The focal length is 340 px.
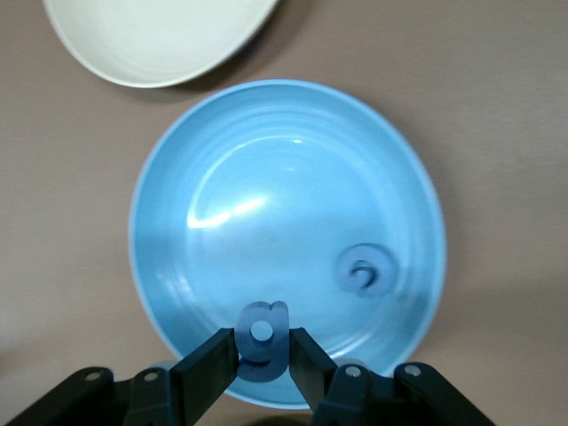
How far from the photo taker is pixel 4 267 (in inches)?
12.75

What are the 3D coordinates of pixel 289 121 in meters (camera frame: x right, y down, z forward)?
(0.002, -0.058, 0.214)

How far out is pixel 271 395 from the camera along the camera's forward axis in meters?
0.217

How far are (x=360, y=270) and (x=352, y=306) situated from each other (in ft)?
0.083

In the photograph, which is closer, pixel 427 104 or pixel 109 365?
pixel 427 104

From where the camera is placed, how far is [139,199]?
9.04 inches

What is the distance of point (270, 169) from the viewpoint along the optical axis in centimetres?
22.7

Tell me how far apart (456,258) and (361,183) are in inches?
2.81

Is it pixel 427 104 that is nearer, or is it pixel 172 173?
pixel 427 104

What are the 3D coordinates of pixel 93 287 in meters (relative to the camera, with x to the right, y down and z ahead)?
(-0.164, 0.062, 0.291)

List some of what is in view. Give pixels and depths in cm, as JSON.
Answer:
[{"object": "blue letter", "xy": [263, 342], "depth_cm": 14.4}]

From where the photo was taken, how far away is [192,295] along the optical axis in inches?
9.61

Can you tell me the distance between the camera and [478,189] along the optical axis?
0.642ft

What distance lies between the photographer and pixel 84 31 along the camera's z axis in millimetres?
253

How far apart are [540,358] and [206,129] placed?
240mm

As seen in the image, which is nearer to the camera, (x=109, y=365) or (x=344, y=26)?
(x=344, y=26)

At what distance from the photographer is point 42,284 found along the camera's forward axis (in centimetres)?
31.0

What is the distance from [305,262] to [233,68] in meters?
0.142
